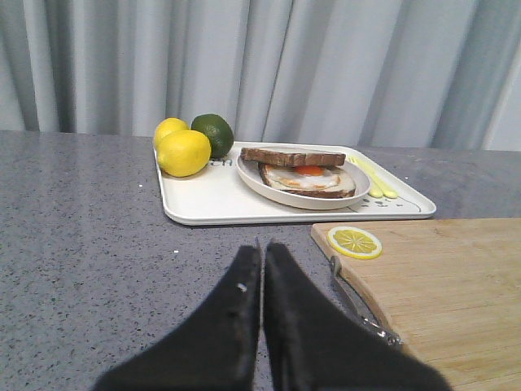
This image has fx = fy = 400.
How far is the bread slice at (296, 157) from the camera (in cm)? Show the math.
Real size ≈ 15.5 cm
Edge pixels: (240, 155), (344, 160)
Apparent size = sqrt((344 - 240)^2 + (160 - 155)^2) = 104 px
Depth = focal length * real size / apparent size = 400 * 15.5 / 104 = 59.6 cm
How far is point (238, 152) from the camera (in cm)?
69.0
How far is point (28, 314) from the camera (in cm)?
30.3
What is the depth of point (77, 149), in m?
0.611
